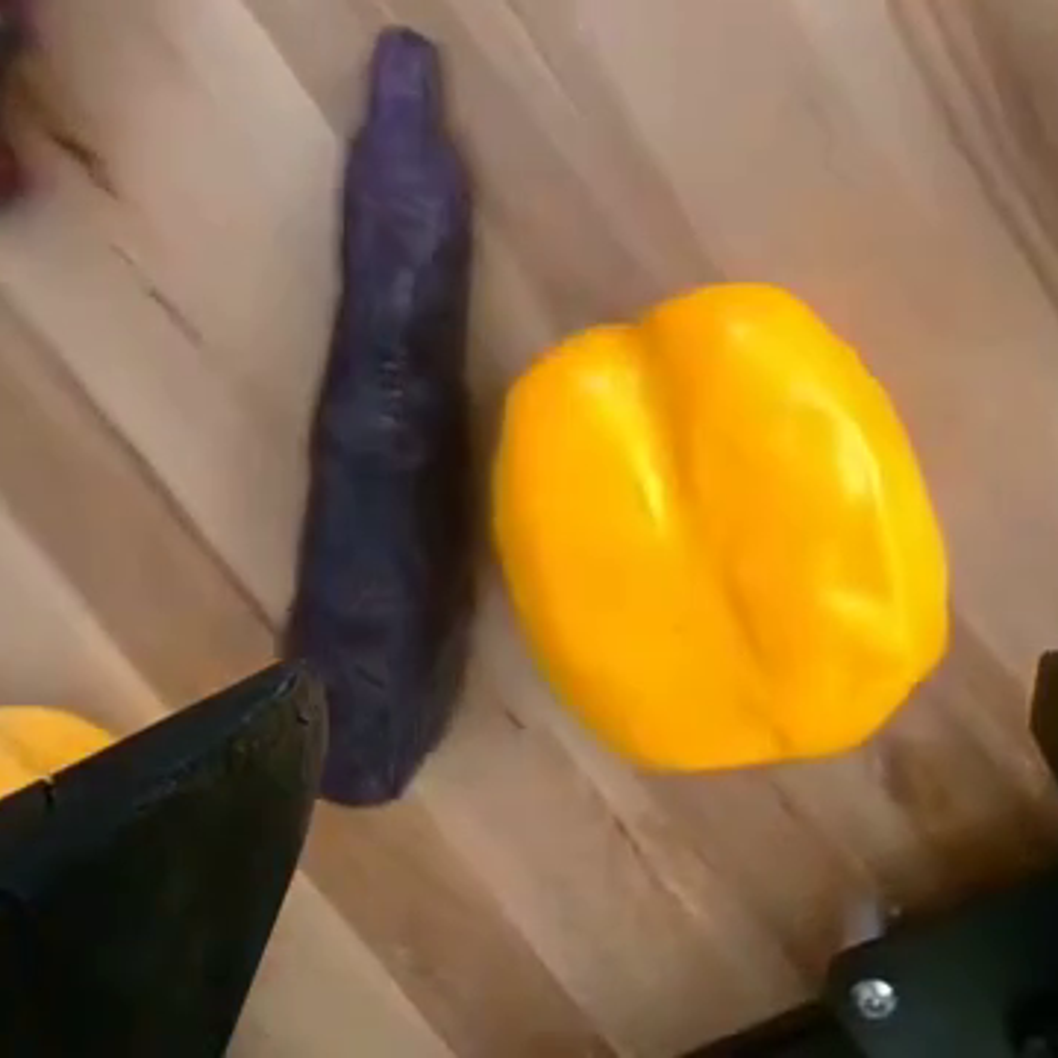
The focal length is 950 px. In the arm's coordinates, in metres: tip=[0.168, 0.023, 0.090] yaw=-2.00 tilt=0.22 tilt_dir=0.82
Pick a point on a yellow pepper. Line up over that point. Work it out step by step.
Yellow pepper: pixel (724, 527)
Where the gripper would land: (720, 581)
Error right in the image: about -0.001 m
Error up in the image: about 0.009 m
Image right, in the arm's axes = (cos(yaw), sin(yaw)) = (cos(-2.00), sin(-2.00)) = (-0.416, -0.909)
Image up, in the arm's axes = (-sin(yaw), cos(yaw)) = (0.909, -0.416)
Move = error right * image right + error up * image up = -0.001 * (-0.416, -0.909) + 0.009 * (0.909, -0.416) = (0.009, -0.003) m
Goal = tip + move = (0.168, 0.023) + (0.009, -0.003) = (0.177, 0.020) m
Length of the move = sqrt(0.009^2 + (-0.003)^2) = 0.009 m
Already lined up (within 0.02 m)? 0.009 < 0.02, so yes
